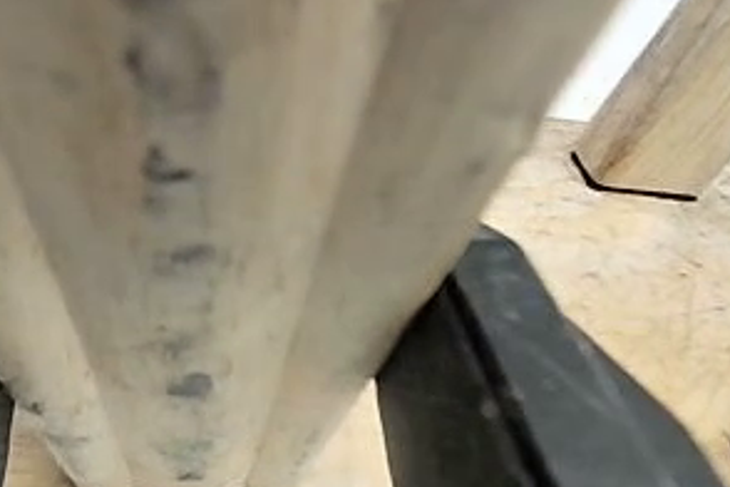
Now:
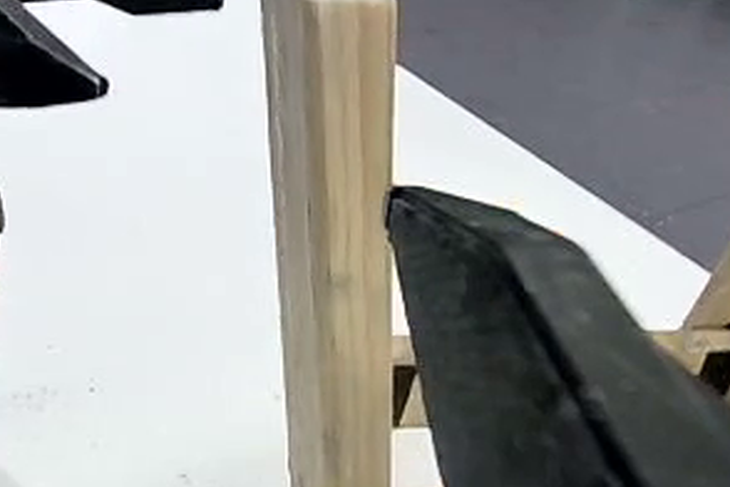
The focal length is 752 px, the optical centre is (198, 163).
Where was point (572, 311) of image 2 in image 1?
on the gripper
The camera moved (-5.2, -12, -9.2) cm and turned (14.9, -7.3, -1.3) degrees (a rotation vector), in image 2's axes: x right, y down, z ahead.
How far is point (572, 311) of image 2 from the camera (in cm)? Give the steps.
Same point in image 1: it moves with the camera, so can't triangulate
Estimated depth ~ 6.4 cm
